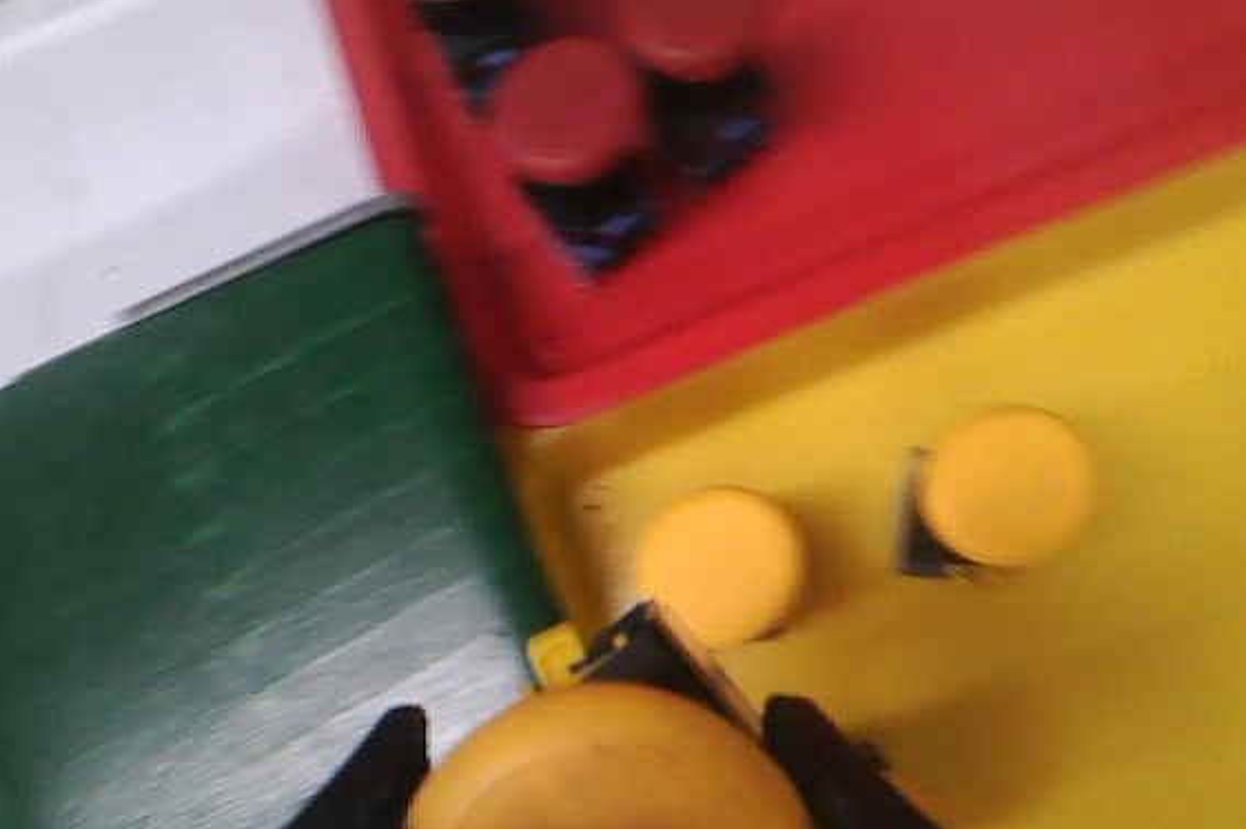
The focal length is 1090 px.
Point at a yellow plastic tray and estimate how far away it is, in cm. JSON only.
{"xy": [1096, 714], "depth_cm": 30.5}
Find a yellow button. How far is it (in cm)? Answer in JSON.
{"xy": [1007, 486], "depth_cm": 24.5}
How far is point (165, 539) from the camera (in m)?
0.274
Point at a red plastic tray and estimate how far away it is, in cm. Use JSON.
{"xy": [958, 114], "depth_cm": 33.6}
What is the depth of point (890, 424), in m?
0.322
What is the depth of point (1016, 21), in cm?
33.9
